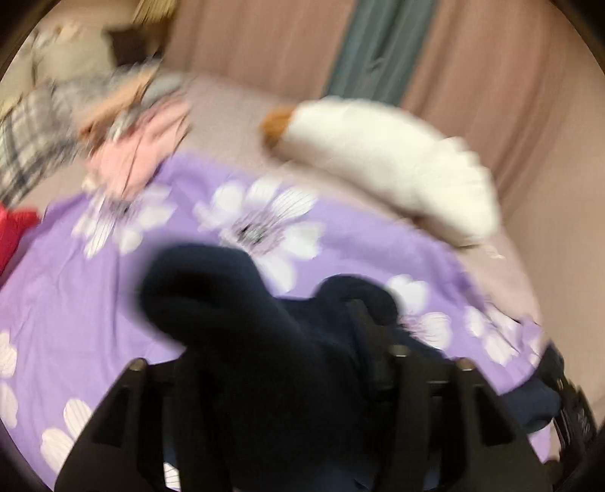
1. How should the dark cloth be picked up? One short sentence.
Pinch a raised fold of it and lift gently, without catching the cover underneath.
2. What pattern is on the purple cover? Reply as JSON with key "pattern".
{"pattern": "white flowers"}
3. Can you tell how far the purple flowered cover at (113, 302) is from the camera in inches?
9.1 inches
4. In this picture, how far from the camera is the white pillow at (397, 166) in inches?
14.4 inches
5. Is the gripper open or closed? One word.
Open
